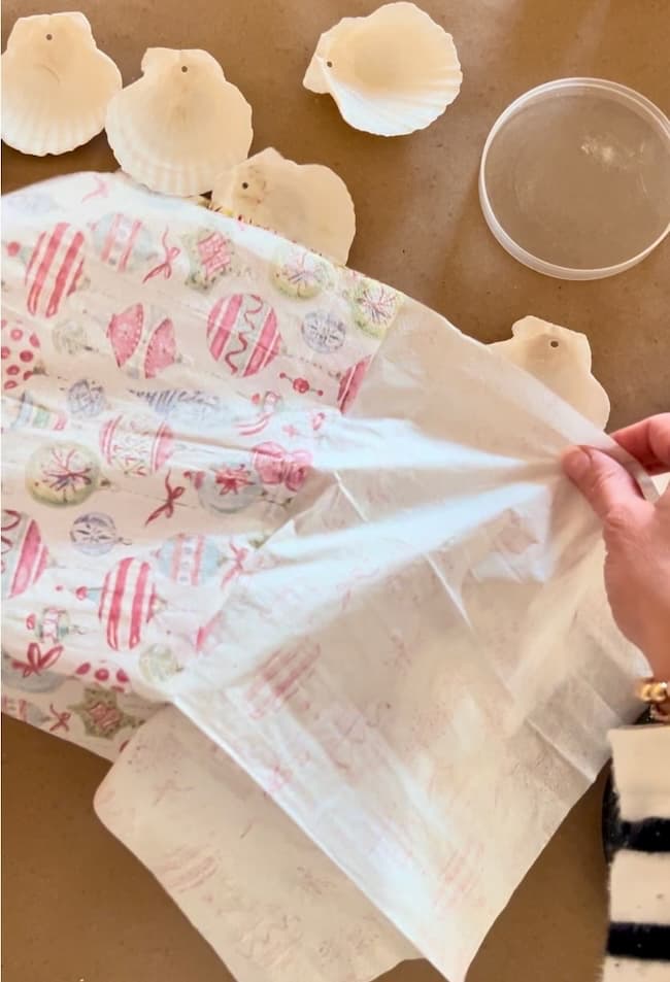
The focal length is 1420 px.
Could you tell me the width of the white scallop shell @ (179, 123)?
~0.075 m
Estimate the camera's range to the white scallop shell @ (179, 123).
~0.727 m
